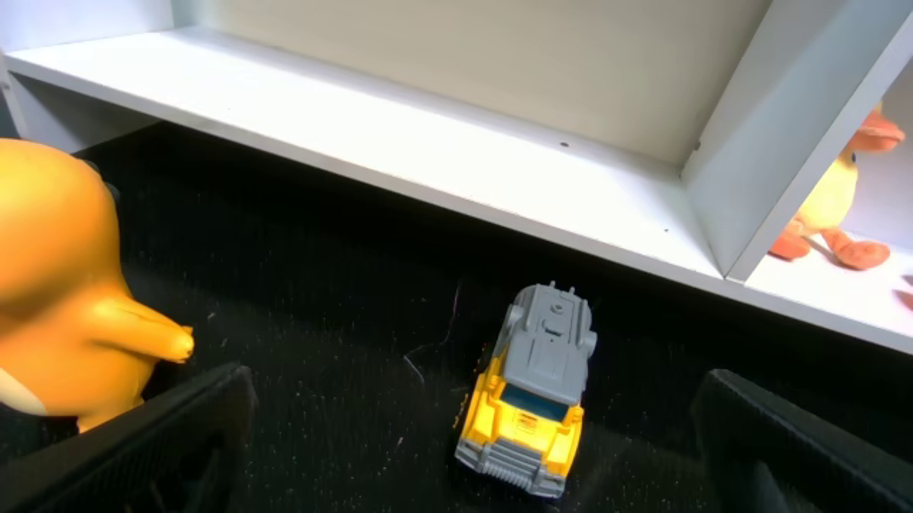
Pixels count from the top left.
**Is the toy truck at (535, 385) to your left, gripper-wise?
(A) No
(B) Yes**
A

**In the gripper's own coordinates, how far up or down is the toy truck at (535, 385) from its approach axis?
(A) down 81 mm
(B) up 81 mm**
A

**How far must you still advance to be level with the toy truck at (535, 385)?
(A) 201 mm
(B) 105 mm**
B

